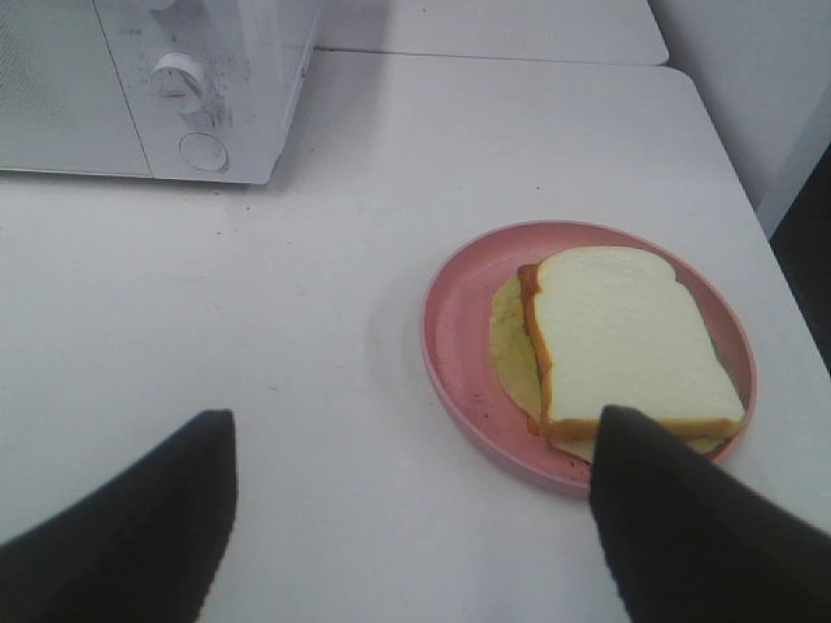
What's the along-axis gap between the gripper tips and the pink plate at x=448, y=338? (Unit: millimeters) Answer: Approximately 289 mm
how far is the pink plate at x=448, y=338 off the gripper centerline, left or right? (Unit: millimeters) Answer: Right: 28 mm
